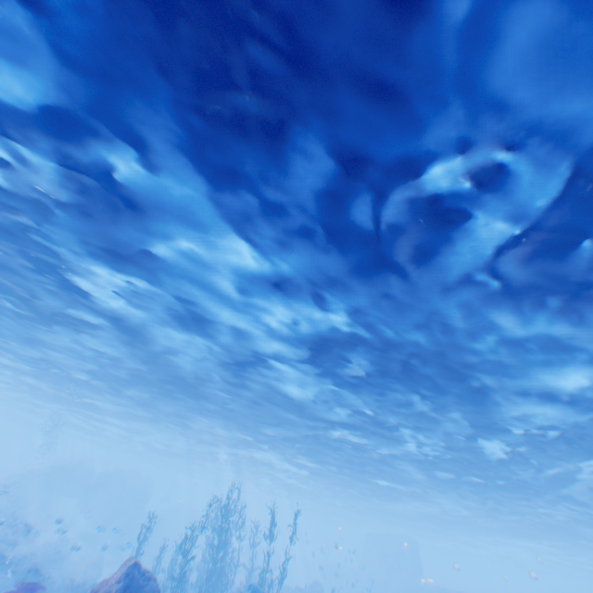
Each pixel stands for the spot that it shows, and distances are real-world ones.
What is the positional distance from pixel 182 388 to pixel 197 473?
142ft

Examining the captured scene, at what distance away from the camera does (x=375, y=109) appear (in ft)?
18.9

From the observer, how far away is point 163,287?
1185 cm

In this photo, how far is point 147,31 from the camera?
18.3 feet

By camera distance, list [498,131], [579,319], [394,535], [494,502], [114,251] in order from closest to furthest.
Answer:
[498,131] → [579,319] → [114,251] → [494,502] → [394,535]

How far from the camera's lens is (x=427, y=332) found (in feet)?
34.2

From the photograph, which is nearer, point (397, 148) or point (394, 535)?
point (397, 148)

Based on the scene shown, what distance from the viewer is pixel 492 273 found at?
8.00 m

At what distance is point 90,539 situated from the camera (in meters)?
32.1

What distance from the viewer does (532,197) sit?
634cm

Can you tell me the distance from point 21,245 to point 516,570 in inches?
3766

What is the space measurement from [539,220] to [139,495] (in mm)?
53245

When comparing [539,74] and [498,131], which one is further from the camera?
[498,131]

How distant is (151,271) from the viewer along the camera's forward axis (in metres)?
11.2

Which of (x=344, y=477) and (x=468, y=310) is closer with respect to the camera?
(x=468, y=310)

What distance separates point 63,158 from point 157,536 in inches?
2005

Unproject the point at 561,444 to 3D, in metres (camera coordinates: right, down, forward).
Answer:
(13.09, 7.29, 14.62)

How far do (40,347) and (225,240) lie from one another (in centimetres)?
2003

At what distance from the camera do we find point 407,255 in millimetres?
8148

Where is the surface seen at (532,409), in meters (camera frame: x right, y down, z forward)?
(10.14, 4.84, 12.75)

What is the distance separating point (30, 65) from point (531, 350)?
1578cm

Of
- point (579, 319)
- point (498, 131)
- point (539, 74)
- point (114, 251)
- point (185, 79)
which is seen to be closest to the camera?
point (539, 74)

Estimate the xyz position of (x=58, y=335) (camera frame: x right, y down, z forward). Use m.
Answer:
(-14.55, 2.41, 18.16)
